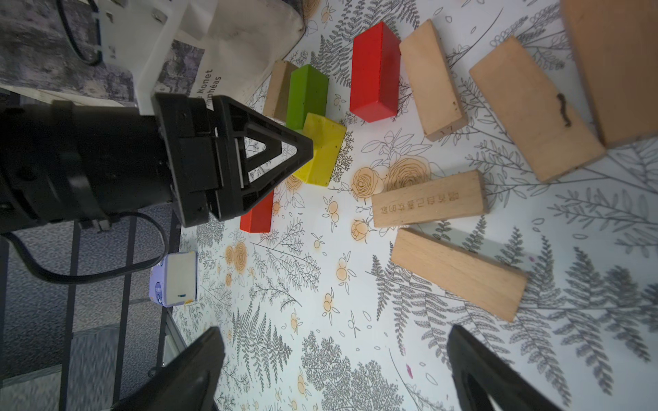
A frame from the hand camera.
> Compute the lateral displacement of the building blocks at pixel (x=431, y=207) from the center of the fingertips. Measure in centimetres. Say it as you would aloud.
Right: six centimetres.
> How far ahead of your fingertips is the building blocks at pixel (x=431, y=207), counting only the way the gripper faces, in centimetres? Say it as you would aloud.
Seven centimetres.
